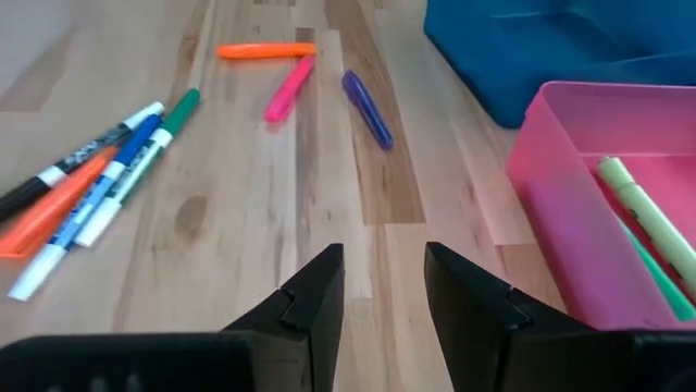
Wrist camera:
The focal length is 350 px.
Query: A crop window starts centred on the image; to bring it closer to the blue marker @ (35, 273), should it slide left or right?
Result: Left.
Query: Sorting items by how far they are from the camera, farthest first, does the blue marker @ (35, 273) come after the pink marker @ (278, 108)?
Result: Yes.
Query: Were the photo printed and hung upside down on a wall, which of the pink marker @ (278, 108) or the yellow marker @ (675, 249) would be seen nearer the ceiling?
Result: The yellow marker.
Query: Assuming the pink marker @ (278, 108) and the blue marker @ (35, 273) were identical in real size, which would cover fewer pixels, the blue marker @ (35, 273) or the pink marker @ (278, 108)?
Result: The pink marker.
